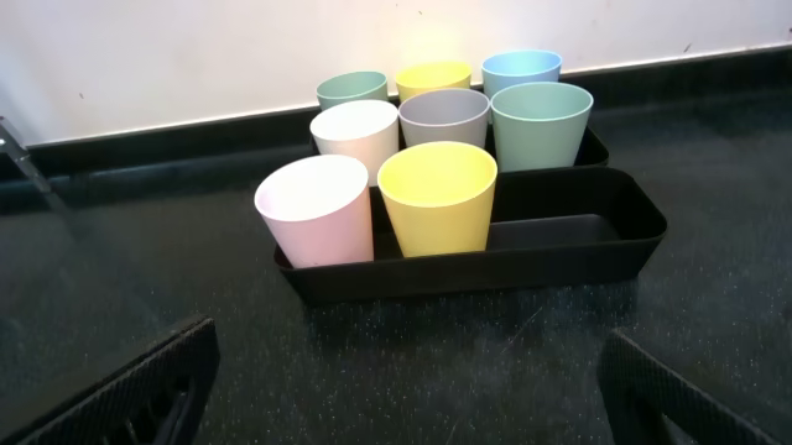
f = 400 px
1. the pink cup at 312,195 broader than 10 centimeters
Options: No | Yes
No
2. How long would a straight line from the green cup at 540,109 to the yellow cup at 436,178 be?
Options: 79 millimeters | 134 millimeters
134 millimeters
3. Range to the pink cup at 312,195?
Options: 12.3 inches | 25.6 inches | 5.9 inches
12.3 inches
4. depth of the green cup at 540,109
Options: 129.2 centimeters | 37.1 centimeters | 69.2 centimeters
37.1 centimeters
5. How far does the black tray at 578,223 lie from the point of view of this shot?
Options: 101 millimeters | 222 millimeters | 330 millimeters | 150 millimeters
330 millimeters
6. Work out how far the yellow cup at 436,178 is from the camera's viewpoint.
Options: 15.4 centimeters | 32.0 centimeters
32.0 centimeters
